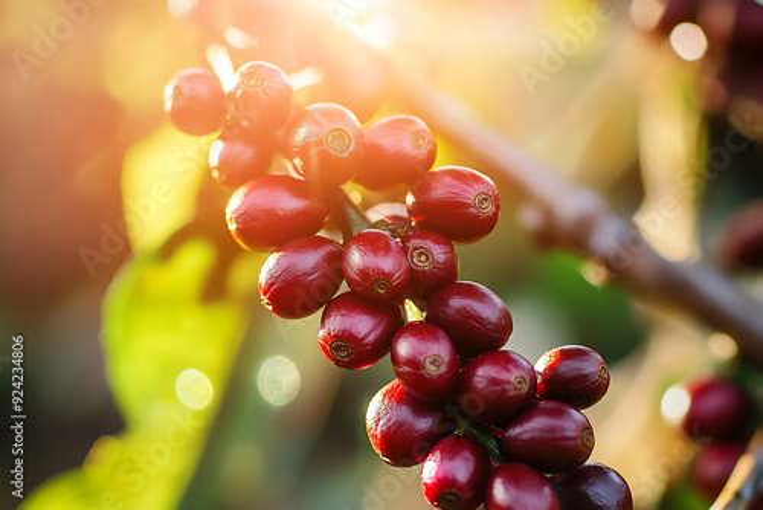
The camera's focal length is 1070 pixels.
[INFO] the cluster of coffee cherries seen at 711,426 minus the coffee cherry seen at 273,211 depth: 8.2 cm
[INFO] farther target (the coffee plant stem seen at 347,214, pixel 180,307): Pixel 180,307
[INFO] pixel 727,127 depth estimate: 28.9 cm
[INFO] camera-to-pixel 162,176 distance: 23.4 cm
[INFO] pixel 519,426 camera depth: 15.2 cm
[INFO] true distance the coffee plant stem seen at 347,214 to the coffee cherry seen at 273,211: 1.2 cm
